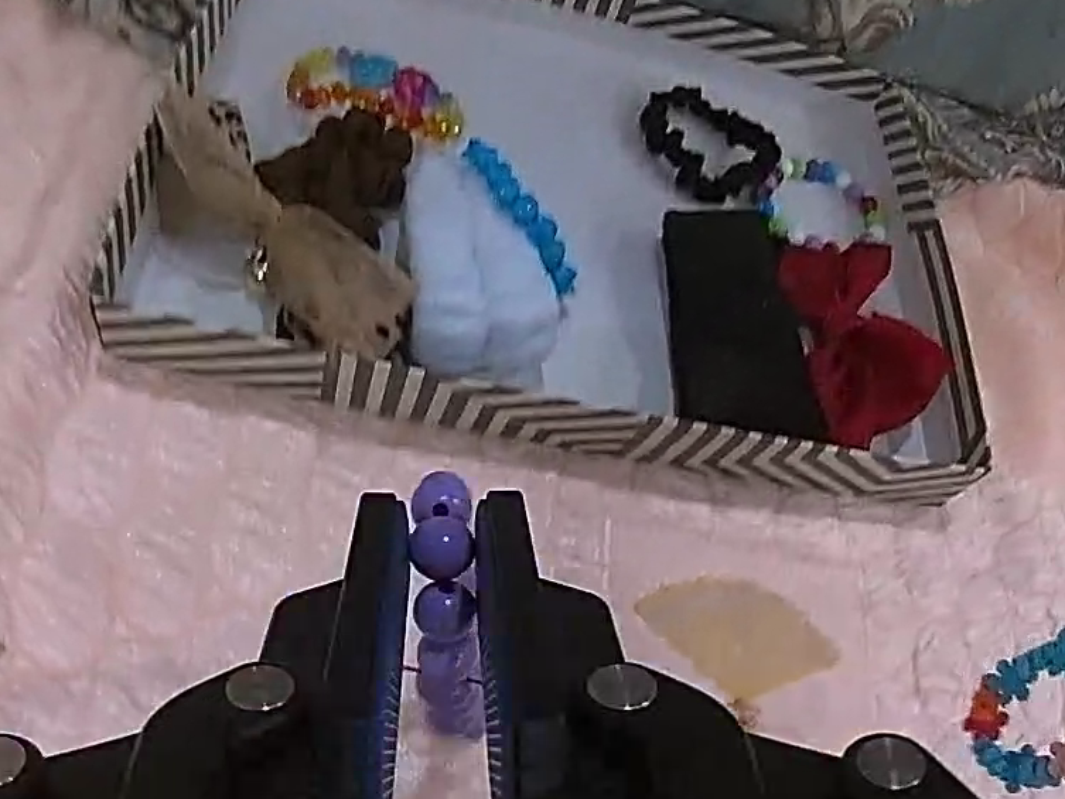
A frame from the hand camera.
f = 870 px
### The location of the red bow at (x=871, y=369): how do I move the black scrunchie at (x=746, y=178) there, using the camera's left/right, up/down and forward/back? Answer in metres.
Right 0.032 meters; down 0.081 meters; back 0.061 meters.

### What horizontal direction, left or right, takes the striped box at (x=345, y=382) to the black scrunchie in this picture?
Right.

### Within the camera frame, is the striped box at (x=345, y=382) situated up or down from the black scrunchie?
Down.

